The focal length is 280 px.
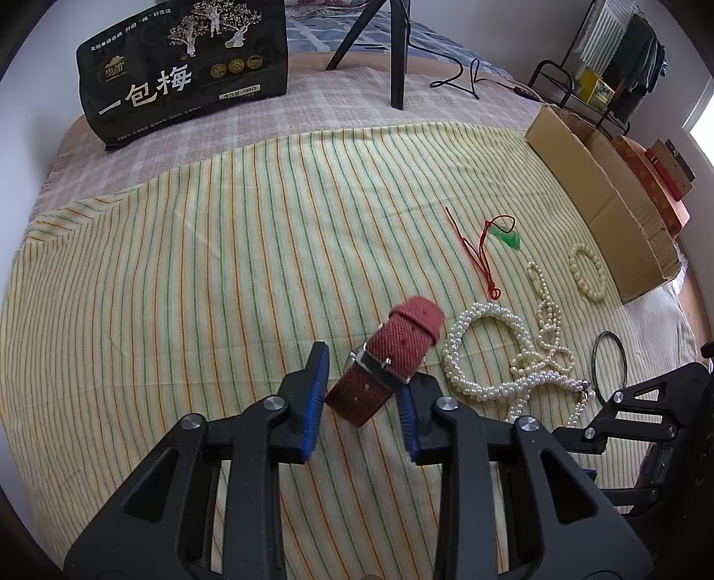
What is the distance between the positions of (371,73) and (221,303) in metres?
0.361

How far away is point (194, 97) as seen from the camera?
0.658 feet

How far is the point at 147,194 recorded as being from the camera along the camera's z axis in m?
0.160

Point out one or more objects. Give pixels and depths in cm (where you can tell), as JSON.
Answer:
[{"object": "cardboard box", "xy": [598, 196]}, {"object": "tripod", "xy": [393, 53], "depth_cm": 23.6}]

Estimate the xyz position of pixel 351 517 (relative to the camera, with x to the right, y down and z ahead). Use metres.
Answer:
(-0.003, 0.118, 0.100)

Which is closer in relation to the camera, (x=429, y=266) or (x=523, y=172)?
(x=429, y=266)

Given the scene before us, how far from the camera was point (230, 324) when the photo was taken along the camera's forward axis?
0.439 feet

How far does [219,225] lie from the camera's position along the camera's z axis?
160 mm

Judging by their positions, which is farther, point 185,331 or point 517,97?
point 517,97

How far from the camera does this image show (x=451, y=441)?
6.2 centimetres

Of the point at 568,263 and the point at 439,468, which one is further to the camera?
the point at 568,263

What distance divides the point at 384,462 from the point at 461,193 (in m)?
0.197

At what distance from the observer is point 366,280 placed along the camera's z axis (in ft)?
0.521

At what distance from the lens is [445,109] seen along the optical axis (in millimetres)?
278

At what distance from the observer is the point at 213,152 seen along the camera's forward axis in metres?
0.192

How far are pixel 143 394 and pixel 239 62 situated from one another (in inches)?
11.84

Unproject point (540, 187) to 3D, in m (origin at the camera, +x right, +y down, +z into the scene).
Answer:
(0.194, -0.100, 0.234)

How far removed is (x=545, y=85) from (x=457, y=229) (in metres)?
2.406
